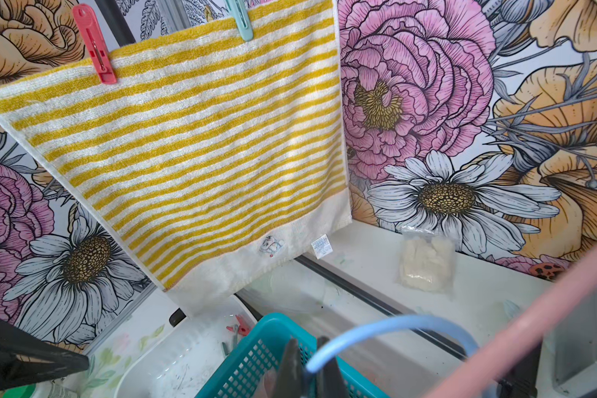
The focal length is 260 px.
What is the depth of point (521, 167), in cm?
42.0
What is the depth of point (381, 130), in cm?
51.8
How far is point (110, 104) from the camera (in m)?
0.25
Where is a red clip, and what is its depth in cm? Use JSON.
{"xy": [86, 21], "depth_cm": 21.0}
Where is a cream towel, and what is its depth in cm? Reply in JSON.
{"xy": [200, 152], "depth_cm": 30.7}
